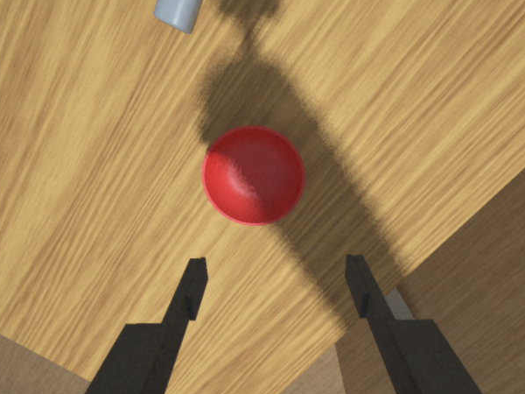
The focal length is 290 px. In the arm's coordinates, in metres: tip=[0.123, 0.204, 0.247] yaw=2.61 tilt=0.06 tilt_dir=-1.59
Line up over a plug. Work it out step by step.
Plug: pixel (179, 4)
Spot straight below the gripper: (278, 173)
Offset right in the image ~ -0.078 m
Offset up in the image ~ 0.151 m
Image right, in the arm's axes = (cos(yaw), sin(yaw)) = (cos(2.61), sin(2.61)) = (-0.862, 0.507)
Image up, in the arm's axes = (-sin(yaw), cos(yaw)) = (-0.507, -0.862)
Move = offset right * image right + offset up * image up = -0.078 * (-0.862, 0.507) + 0.151 * (-0.507, -0.862) = (-0.009, -0.170) m
Goal = tip + move = (0.123, 0.204) + (-0.009, -0.170) = (0.114, 0.034) m
Length of the move = sqrt((-0.009)**2 + (-0.170)**2) = 0.170 m
Lined up to begin with (within 0.02 m)? 0.170 >= 0.02, so no
